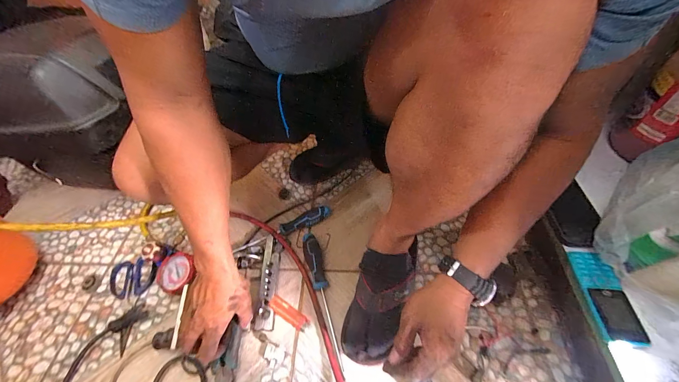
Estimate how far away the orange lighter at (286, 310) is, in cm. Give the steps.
Edge pixels: (270, 300), (306, 325)
Real span parallel to the image plane ≈ 7.7 cm
Apparent span = √((306 − 270)² + (325 − 300)²) = 44 px
Focal length ≈ 290 px
Distance from the camera = focal length × real span / apparent span = 290 × 7.7 / 44 = 50.8 cm
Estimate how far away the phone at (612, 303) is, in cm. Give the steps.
Edge pixels: (580, 249), (630, 343)
Real span parallel to the image plane ≈ 14.3 cm
Apparent span = √((630 − 580)² + (343 − 249)²) = 106 px
Distance from the camera = focal length × real span / apparent span = 290 × 14.3 / 106 = 39.1 cm
